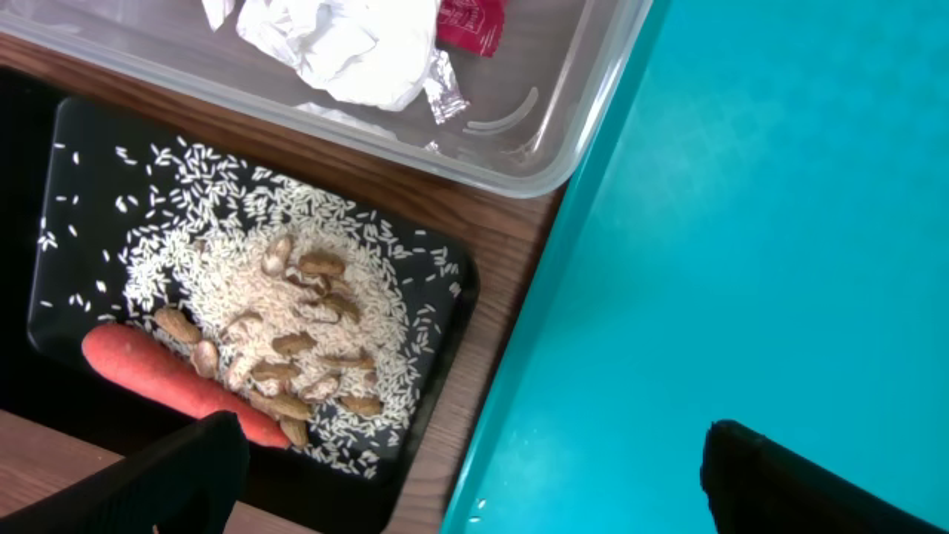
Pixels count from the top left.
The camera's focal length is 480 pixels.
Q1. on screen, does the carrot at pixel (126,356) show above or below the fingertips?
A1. Above.

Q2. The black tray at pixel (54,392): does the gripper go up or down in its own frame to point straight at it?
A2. down

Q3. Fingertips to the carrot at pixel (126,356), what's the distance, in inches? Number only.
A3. 10.8

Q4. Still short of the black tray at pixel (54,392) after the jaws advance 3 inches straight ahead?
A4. Yes.

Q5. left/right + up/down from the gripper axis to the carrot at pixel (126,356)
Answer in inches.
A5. 8.0 to the left, then 3.8 down

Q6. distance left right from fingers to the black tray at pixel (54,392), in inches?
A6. 10.4 to the left

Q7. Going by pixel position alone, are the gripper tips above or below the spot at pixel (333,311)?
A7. Below.

